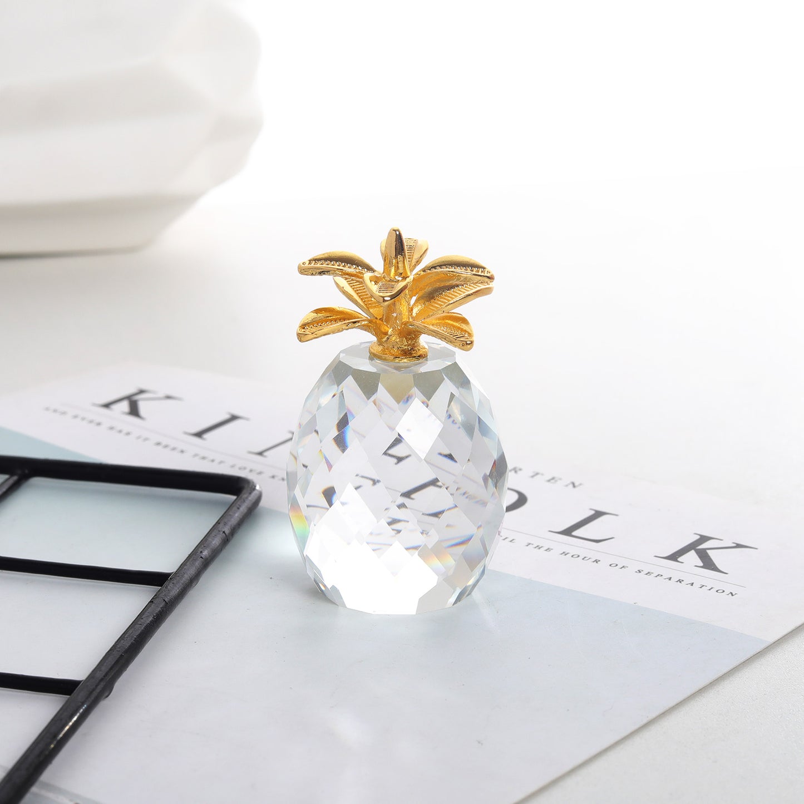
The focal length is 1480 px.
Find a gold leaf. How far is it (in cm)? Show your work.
Position in the image: (333, 322)
Opposite edges: (296, 327), (380, 321)
Apparent size = √((380 - 296)² + (327 - 321)²) = 84 px
Actual size ≈ 1.8 cm
Depth = focal length × actual size / apparent size = 1480 × 1.8 / 84 = 31.7 cm
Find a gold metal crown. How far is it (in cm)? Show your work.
Position in the image: (399, 298)
Opposite edges: (302, 319), (491, 292)
Apparent size = √((491 - 302)² + (319 - 292)²) = 191 px
Actual size ≈ 4.0 cm
Depth = focal length × actual size / apparent size = 1480 × 4.0 / 191 = 31.0 cm
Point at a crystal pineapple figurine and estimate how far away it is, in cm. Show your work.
Position in the image: (396, 438)
Opposite edges: (393, 612), (396, 229)
Apparent size = √((396 - 393)² + (612 - 229)²) = 383 px
Actual size ≈ 8.0 cm
Depth = focal length × actual size / apparent size = 1480 × 8.0 / 383 = 30.9 cm
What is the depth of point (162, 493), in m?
0.381
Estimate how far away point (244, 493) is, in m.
0.362
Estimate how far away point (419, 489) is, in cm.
30.7
